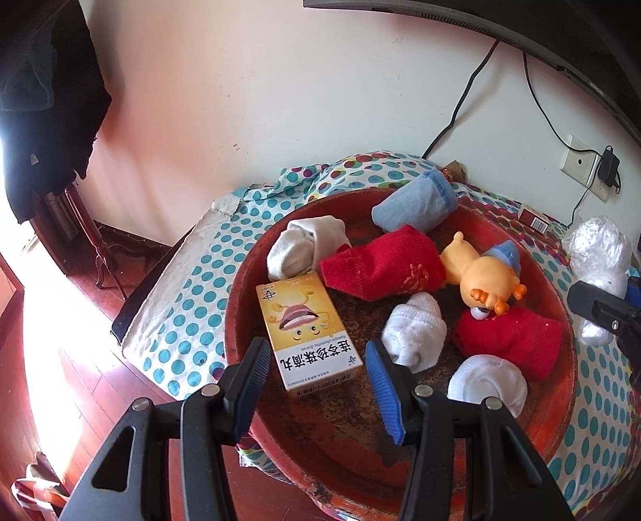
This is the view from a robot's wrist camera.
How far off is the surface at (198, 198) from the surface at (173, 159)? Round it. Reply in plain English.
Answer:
Somewhere around 7 in.
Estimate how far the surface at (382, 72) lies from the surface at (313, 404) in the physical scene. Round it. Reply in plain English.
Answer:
20 in or so.
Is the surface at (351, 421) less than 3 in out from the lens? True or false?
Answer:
False.
